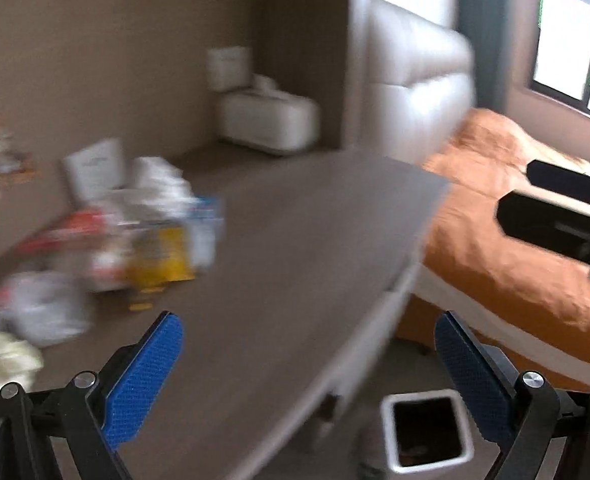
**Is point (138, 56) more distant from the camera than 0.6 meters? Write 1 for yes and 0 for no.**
0

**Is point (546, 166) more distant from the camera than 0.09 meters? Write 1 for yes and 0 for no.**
1

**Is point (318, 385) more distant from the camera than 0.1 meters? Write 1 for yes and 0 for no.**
1

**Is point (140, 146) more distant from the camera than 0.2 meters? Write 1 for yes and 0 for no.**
1

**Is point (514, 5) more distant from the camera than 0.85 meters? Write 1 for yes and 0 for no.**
1

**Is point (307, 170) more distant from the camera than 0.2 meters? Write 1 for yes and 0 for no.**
1

